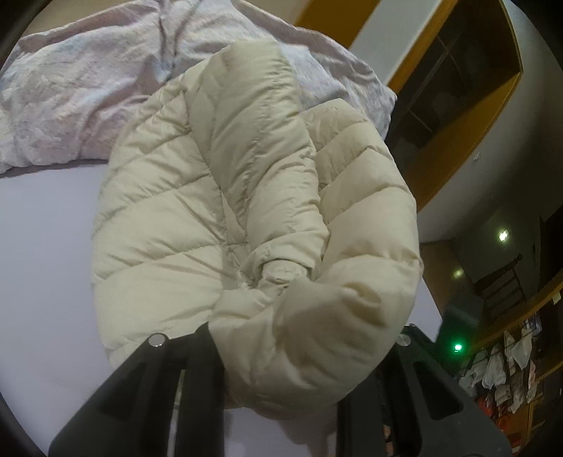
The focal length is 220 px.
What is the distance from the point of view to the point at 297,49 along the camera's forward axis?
32.5 centimetres

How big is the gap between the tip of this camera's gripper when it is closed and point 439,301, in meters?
2.325

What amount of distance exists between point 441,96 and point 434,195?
0.679m

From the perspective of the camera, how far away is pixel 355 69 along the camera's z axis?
382 millimetres

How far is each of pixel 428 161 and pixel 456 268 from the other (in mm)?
2123

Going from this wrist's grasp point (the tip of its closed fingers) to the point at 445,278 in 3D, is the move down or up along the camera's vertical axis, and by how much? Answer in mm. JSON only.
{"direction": "down", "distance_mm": 553}

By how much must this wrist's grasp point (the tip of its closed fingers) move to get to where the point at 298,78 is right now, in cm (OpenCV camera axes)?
(3.5, -31.4, 20.1)

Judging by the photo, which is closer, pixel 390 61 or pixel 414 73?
pixel 390 61

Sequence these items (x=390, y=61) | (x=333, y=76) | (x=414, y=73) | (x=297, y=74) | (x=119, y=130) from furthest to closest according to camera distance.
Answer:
(x=414, y=73)
(x=390, y=61)
(x=333, y=76)
(x=297, y=74)
(x=119, y=130)

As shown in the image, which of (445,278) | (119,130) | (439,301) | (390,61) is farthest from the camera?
(445,278)

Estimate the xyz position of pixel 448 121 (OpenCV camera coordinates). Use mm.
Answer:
(1134, -730, 992)

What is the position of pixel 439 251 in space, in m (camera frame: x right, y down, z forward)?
(2.146, 0.295, 2.345)

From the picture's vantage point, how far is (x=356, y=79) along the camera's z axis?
405 millimetres

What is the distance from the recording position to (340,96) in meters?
0.385

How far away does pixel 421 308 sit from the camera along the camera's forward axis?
0.402 metres

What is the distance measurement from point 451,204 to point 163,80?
207.1 centimetres

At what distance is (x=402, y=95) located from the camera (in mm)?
862

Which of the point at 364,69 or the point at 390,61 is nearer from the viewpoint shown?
the point at 364,69

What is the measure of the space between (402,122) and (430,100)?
0.265 m

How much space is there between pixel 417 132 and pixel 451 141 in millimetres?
268

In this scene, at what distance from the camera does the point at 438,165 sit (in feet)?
3.682

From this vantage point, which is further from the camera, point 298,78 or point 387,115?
point 387,115

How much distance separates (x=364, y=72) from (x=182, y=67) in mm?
405

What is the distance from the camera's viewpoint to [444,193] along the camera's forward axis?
4.021 ft

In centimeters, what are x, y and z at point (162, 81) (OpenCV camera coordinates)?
(-21.5, -26.9, 28.3)

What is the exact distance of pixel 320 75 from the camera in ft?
1.156

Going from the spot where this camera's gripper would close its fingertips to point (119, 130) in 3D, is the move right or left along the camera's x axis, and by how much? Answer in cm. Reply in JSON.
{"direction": "left", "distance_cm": 27.3}
